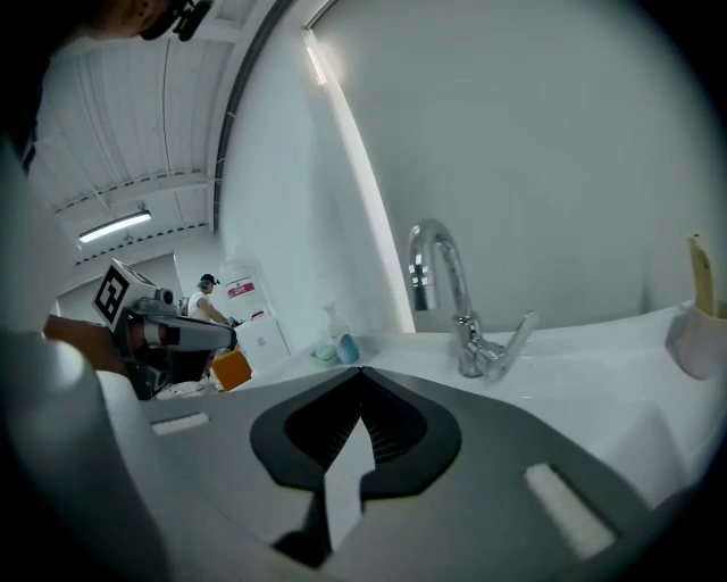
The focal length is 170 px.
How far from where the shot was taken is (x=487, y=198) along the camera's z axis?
32.2 cm

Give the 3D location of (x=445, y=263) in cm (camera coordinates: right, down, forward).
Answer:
(11.2, -3.0, 22.3)

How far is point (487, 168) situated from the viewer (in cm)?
29.8

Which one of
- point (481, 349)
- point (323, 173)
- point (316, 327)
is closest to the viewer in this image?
point (481, 349)

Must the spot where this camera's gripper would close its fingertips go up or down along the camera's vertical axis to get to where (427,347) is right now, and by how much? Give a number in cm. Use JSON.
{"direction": "down", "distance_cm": 8.0}

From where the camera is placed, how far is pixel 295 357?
1.657 feet

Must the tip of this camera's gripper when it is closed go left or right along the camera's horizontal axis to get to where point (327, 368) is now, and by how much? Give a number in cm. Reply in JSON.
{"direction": "left", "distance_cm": 9.5}

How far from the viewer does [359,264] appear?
46.2 cm

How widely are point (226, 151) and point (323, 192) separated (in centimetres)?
191.6

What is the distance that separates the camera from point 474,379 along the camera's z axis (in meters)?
0.239

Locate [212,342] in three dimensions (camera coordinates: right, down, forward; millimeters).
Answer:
(-178, 68, 157)

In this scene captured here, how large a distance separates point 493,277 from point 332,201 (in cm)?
45.9

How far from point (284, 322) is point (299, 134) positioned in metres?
0.975

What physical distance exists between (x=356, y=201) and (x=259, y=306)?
1054mm

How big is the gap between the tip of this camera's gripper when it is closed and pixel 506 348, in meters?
0.200

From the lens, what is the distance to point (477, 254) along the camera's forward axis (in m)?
0.374

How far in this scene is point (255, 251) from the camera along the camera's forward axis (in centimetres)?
103.0

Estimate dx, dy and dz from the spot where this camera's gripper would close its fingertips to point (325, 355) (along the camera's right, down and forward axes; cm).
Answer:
(-10.6, 14.9, 36.2)

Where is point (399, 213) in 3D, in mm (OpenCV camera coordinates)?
(103, -213, 482)

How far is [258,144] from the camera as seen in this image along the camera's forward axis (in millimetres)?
677

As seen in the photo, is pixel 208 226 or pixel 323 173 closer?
pixel 323 173

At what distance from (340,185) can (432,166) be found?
0.835ft

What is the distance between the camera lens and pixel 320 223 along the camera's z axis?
1.616 feet

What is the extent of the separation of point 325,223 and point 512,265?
503 millimetres

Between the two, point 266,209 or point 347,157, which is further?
point 266,209

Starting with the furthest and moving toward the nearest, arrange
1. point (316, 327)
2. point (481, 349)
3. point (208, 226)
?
point (208, 226)
point (316, 327)
point (481, 349)

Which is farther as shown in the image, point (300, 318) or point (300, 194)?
point (300, 318)
